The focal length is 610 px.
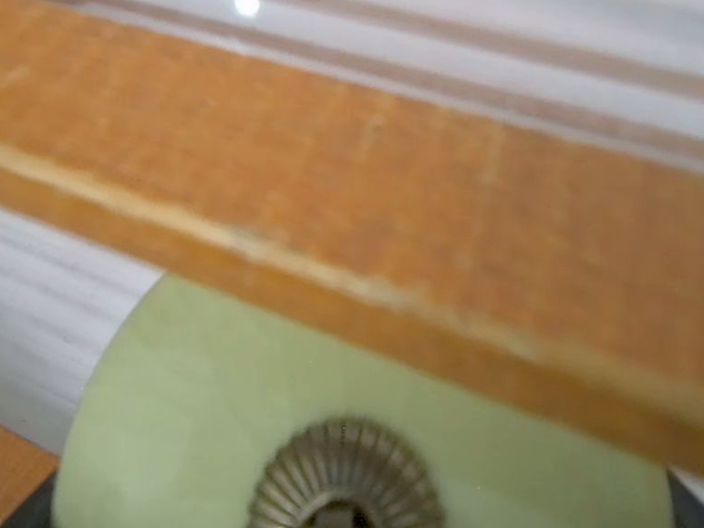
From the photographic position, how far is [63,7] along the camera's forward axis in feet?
0.199

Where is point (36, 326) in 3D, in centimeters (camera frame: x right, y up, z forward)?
(-11.0, -1.9, 21.9)

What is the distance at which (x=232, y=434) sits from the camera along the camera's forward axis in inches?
3.30

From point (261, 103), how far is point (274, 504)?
1.87 inches

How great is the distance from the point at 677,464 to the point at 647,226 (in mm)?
15

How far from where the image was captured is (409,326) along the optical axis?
44mm

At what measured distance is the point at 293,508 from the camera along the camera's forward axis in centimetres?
7.8

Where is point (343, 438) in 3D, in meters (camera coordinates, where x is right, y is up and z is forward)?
(-0.001, -0.019, 0.078)

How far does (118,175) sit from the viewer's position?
4.9 centimetres

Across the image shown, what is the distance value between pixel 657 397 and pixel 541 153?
0.059 feet

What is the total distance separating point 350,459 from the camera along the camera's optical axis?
77 millimetres

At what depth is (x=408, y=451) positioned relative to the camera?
7.7 cm

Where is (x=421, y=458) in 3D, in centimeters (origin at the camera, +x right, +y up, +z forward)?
(0.8, -2.0, 7.7)

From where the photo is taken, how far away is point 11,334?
0.219m

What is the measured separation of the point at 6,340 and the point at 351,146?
0.210 m

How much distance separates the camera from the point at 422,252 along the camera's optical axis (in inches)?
1.75
